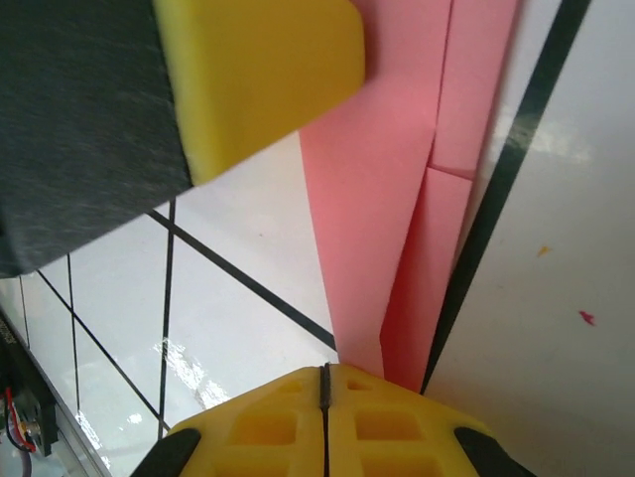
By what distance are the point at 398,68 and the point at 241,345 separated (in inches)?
3.77

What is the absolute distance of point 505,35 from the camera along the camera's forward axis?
0.06 metres

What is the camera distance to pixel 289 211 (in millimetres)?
103

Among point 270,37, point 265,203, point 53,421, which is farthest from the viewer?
point 53,421

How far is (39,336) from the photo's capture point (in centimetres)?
30.1

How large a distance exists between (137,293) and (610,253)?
0.17 m

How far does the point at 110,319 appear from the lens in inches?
7.80

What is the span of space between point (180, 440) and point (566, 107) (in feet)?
0.26

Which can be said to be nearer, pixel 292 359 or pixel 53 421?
pixel 292 359

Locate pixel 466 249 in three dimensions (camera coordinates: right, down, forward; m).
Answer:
(0.029, 0.001, 0.075)

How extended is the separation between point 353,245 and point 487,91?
40 mm

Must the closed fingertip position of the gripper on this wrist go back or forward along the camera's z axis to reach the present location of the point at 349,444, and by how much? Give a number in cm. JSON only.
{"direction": "back", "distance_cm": 3.4}

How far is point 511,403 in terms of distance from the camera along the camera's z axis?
0.248ft

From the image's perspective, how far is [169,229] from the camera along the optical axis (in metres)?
0.14

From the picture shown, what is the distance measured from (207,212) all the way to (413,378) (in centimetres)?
7.9

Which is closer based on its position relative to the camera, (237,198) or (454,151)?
(454,151)

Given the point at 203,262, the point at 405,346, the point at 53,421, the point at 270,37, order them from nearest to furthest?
the point at 270,37, the point at 405,346, the point at 203,262, the point at 53,421

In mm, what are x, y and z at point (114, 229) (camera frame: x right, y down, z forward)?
(-32, -2, 62)

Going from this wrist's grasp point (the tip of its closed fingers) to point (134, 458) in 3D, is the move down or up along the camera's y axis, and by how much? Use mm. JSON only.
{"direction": "down", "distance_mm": 87}

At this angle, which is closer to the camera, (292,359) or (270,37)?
(270,37)

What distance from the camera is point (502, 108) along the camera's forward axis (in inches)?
2.60

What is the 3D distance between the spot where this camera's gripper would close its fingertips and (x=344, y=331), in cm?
1.4

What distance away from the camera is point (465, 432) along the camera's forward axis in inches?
2.43

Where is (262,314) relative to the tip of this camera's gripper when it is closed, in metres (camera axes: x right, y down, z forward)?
(-0.019, -0.013, 0.026)

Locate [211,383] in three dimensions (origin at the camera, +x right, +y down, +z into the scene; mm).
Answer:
(-39, 53, 146)

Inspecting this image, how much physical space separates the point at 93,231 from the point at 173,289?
94 millimetres

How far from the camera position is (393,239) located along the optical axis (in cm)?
8.0
